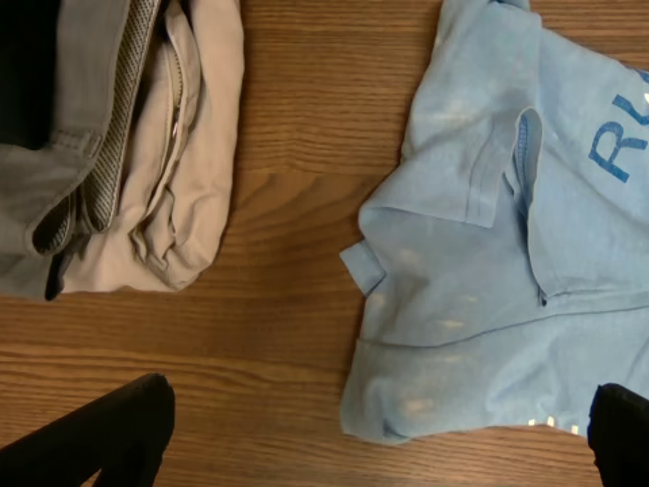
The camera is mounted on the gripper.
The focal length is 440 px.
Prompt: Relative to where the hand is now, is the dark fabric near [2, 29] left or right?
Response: left

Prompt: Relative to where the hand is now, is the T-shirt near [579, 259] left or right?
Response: right

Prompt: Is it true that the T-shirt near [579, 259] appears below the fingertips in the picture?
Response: no

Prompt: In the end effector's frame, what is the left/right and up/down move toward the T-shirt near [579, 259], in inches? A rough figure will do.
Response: right by 4 in and down by 2 in

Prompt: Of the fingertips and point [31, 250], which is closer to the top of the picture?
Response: point [31, 250]

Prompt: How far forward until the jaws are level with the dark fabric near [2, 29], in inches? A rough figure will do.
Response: 5 in

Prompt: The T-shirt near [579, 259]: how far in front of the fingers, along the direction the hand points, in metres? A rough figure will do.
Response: 0.15 m

